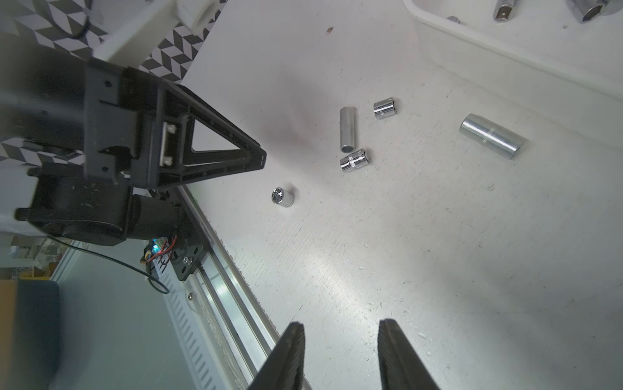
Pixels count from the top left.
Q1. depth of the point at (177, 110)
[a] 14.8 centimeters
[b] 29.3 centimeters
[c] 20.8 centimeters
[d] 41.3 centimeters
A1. a

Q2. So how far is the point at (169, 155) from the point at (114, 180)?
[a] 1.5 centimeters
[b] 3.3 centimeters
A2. b

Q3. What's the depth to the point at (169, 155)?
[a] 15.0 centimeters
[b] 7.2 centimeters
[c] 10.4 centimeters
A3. a

